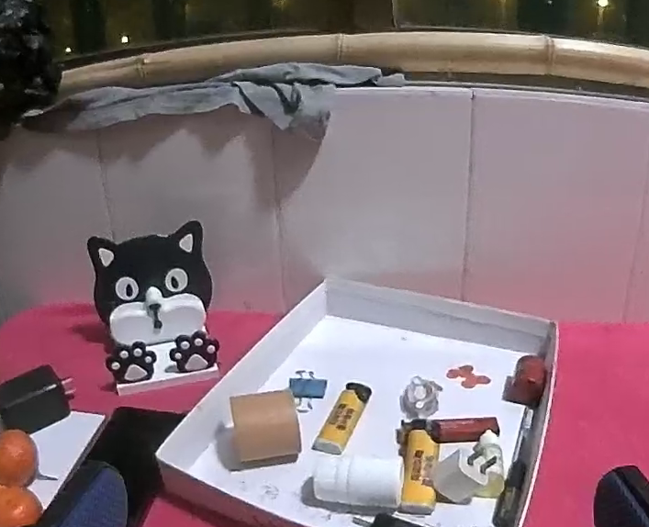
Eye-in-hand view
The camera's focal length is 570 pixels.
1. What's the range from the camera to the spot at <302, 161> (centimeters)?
It's roughly 57 cm from the lens.
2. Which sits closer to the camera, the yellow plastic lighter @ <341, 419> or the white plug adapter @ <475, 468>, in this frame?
I'd say the white plug adapter.
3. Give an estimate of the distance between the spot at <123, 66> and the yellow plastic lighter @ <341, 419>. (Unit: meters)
About 0.43 m apart.
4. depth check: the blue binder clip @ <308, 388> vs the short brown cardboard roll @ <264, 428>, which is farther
Probably the blue binder clip.
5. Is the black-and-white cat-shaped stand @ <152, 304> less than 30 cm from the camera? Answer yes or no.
no
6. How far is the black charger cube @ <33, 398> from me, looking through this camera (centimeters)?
Looks like 44 cm.
